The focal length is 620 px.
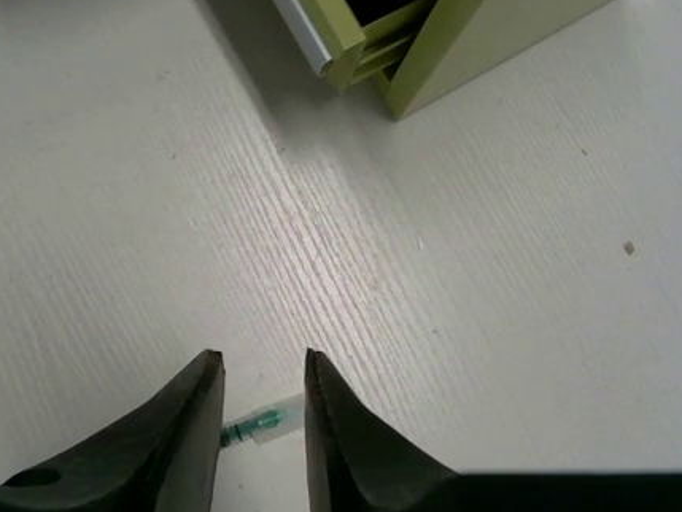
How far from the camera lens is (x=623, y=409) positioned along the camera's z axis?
32.4cm

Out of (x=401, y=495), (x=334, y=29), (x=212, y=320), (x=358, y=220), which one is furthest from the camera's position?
(x=358, y=220)

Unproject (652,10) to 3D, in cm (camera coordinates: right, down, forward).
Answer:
(16.9, -13.3, 36.1)

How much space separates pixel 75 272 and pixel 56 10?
5.19 inches

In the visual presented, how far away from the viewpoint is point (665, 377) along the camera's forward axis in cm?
33.0

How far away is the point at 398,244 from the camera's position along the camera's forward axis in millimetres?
316

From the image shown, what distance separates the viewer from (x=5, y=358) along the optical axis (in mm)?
275

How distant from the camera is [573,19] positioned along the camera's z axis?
0.341m

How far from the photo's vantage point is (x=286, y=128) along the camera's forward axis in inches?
12.42

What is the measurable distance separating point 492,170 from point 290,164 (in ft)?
0.342

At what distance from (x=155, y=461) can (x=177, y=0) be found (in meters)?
0.289

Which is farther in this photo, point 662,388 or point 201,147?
point 662,388

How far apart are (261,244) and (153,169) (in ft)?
0.210

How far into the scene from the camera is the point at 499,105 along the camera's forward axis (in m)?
0.337

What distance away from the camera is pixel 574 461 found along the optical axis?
31.5cm

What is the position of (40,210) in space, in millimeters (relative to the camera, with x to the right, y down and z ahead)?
(-144, -22, 288)

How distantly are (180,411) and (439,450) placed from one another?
227 mm

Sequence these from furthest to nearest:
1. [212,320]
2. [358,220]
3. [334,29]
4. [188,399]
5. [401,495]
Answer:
[358,220] > [212,320] > [334,29] > [188,399] > [401,495]

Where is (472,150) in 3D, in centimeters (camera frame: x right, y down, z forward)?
(6.7, -5.4, 33.1)

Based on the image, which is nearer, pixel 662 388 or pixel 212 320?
pixel 212 320

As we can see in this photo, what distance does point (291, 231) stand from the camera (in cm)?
30.8

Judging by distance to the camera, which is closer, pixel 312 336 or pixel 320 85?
pixel 312 336

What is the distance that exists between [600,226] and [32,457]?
0.997 feet
